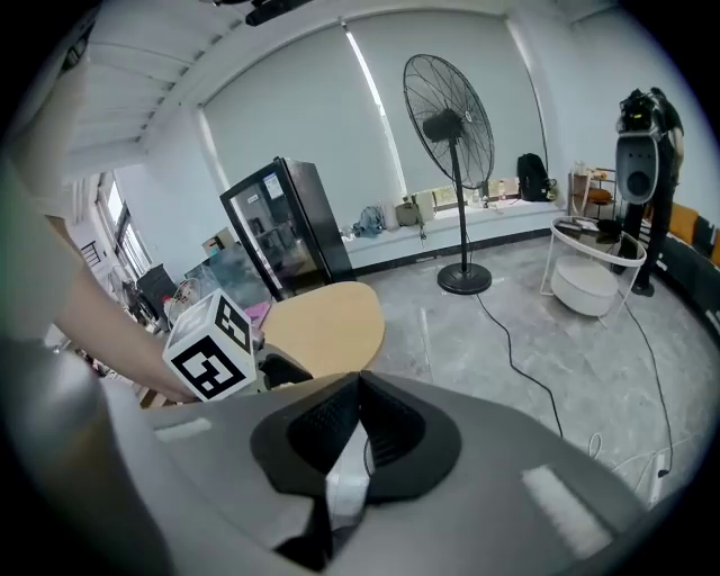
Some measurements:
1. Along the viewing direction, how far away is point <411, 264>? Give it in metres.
Roughly 1.623m.
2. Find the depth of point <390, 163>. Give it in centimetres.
132.9cm from the camera.
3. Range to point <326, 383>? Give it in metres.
That's 0.088m.
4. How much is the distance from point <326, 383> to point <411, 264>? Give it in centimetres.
I get 165.3cm.
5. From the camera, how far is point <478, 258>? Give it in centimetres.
Approximately 134.9cm.
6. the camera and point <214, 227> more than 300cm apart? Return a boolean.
False
